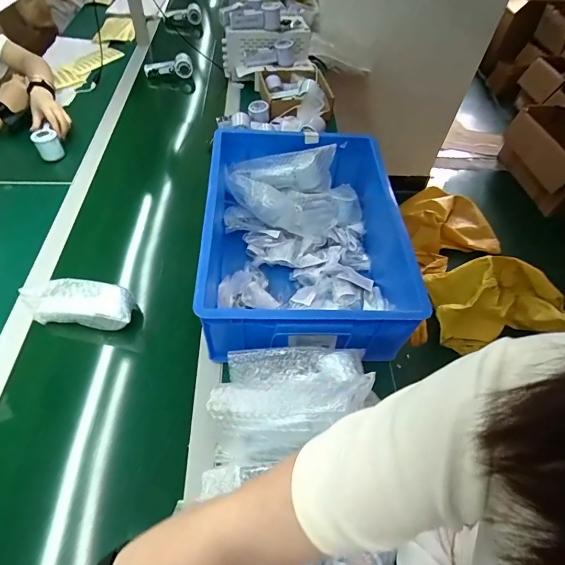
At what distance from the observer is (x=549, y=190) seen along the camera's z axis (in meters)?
1.88

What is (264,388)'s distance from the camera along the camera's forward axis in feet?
1.51

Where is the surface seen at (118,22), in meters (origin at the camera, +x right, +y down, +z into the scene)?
(-0.651, -1.029, 1.469)

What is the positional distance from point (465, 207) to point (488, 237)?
20.7cm

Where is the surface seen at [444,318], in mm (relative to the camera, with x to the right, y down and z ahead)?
(659, 146, 1510)

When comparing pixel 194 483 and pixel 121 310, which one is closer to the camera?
pixel 194 483

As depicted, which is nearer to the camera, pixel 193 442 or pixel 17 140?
pixel 193 442

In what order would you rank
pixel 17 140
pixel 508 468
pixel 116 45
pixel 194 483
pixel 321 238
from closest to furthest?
pixel 508 468
pixel 194 483
pixel 321 238
pixel 17 140
pixel 116 45

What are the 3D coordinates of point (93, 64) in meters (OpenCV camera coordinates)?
(-0.624, -0.719, 1.221)

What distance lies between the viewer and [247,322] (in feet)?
1.73

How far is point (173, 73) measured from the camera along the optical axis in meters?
1.23

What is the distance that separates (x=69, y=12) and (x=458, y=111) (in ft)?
6.97

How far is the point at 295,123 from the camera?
102.8 cm

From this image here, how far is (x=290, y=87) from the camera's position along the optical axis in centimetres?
113.5

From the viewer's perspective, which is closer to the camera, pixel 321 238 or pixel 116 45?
pixel 321 238

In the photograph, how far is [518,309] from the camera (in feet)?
5.09

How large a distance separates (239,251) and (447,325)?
1.08 metres

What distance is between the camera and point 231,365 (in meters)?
0.56

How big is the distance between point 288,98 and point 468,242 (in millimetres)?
1242

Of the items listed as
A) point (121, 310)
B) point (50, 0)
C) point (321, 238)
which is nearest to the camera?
point (121, 310)

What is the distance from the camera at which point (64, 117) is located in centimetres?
94.4

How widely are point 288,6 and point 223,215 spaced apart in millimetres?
1079

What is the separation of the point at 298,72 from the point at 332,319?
3.082 feet
